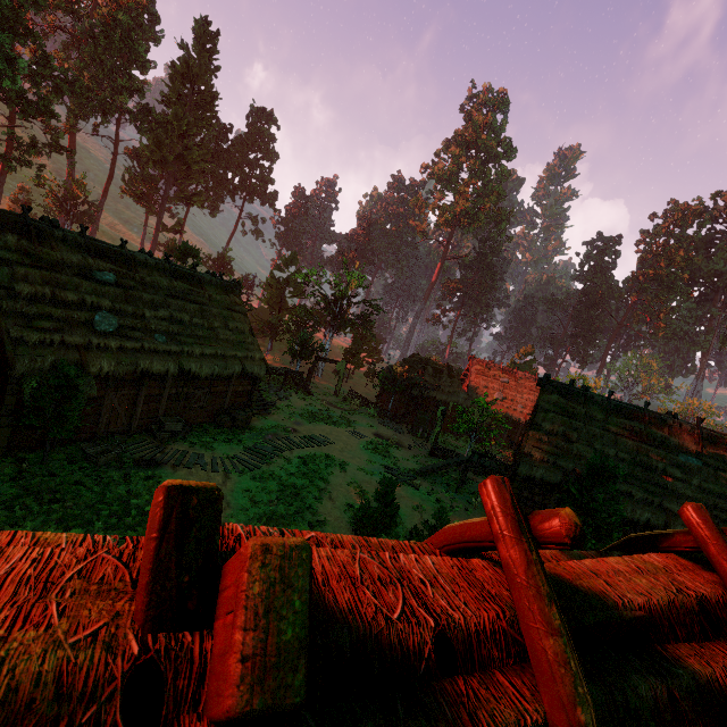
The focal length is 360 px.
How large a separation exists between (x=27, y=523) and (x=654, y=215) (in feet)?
288

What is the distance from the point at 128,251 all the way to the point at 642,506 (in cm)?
2621

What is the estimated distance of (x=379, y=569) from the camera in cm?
134

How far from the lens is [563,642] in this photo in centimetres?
115

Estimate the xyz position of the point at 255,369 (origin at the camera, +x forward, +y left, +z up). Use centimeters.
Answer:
(2155, 643, -37)

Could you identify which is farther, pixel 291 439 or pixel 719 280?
pixel 719 280

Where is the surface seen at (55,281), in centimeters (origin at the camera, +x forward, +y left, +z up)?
(1376, 1167, 312)

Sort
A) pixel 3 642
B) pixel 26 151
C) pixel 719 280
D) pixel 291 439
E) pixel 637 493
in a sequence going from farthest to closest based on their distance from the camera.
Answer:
pixel 719 280
pixel 26 151
pixel 291 439
pixel 637 493
pixel 3 642

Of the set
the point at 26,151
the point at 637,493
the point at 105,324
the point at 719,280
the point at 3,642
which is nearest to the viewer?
the point at 3,642

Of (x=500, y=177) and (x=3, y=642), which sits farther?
(x=500, y=177)

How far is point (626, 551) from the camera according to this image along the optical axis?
2.57 m

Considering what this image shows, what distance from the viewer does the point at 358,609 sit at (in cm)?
119

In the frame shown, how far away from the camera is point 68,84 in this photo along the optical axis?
120 ft

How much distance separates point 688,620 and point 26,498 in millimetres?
14627

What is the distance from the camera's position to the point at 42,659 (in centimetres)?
78

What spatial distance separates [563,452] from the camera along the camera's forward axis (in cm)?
1823

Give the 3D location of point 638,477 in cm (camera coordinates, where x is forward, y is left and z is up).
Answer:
(1698, -1287, -533)

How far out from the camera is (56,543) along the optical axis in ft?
3.86

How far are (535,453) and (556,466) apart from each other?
1.04 m

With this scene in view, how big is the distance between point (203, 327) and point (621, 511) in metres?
21.3

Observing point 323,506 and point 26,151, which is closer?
point 323,506

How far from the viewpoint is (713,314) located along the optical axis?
64625mm

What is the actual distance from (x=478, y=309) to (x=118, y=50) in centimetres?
6344
